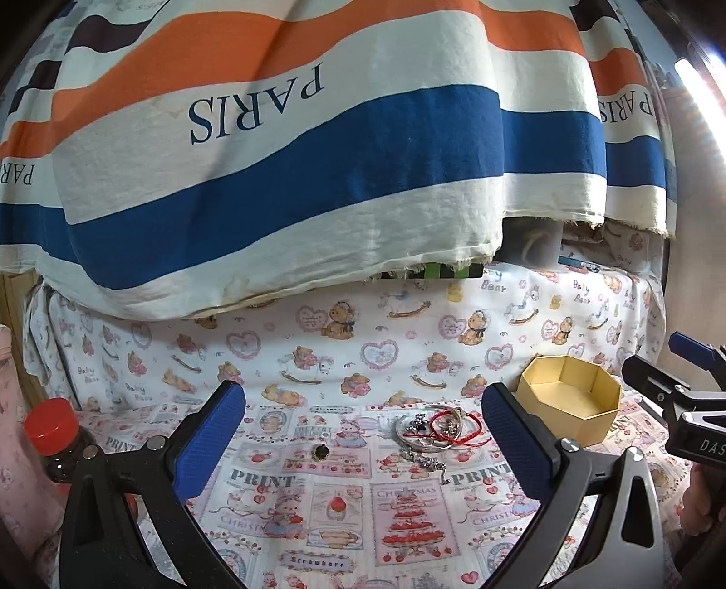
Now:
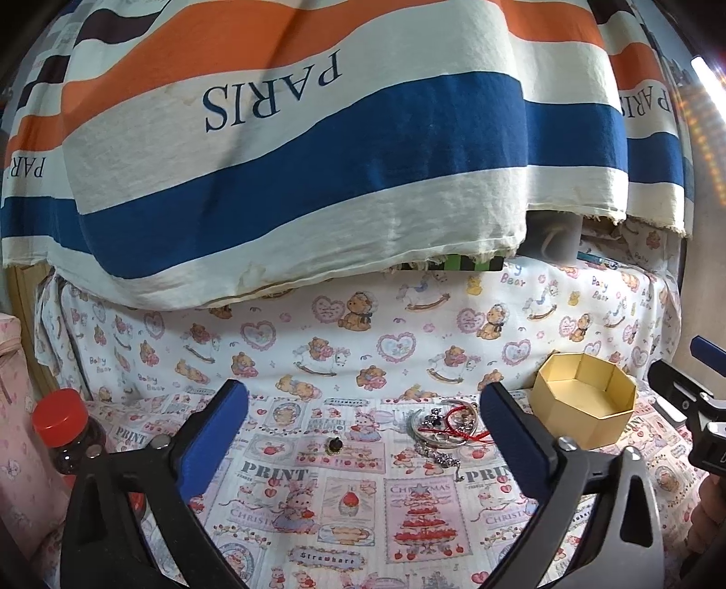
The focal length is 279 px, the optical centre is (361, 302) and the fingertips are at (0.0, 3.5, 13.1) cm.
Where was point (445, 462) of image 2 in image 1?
[431, 466]
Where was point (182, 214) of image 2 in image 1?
[168, 225]
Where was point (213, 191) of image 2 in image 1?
[199, 202]
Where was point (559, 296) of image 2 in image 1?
[540, 300]
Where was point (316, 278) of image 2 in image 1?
[299, 288]
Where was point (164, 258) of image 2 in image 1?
[151, 269]
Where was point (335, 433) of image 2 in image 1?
[321, 440]
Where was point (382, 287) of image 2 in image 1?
[363, 295]
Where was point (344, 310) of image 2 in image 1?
[326, 319]
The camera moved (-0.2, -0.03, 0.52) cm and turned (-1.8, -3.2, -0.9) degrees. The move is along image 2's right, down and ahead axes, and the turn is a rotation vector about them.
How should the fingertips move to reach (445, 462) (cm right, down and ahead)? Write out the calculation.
Same point in image 1: (431, 466)
Lens distortion: too large to triangulate
Depth by eye ~ 19.1 cm
Right of the camera ~ 6.8 cm
Down from the camera ~ 13.0 cm
From the fingertips = (right, down, depth) - fingertips = (6.8, 13.0, 19.1) - (0.0, 3.5, 13.1) = (6.8, 9.5, 6.0) cm
Between the fingers? no
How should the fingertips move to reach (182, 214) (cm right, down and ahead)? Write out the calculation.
Same point in image 1: (168, 225)
Lens distortion: too large to triangulate
Depth by eye ~ 17.0 cm
Right of the camera ~ -13.4 cm
Down from the camera ~ -6.6 cm
From the fingertips = (right, down, depth) - fingertips = (-13.4, -6.6, 17.0) - (0.0, 3.5, 13.1) = (-13.4, -10.1, 3.9) cm
Between the fingers? no
